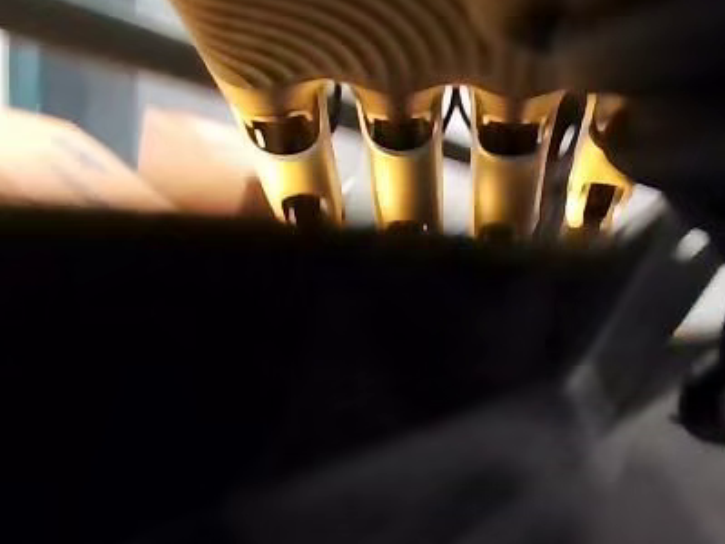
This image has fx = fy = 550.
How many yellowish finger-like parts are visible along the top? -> Four.
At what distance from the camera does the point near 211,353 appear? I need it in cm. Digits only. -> 10
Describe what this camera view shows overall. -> A large, very dark shape fills much of the lower part of the view. Above it hang yellowish finger-like parts with dark openings, joined to a ridged piece of a similar colour. Blurry pale and orange-tan shapes show in the background at the upper left, with grey surfaces at the lower right.
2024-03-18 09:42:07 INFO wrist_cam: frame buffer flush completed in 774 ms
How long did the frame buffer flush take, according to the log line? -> The frame buffer flush took 774 ms.
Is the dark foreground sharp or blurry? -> Blurry and underexposed.
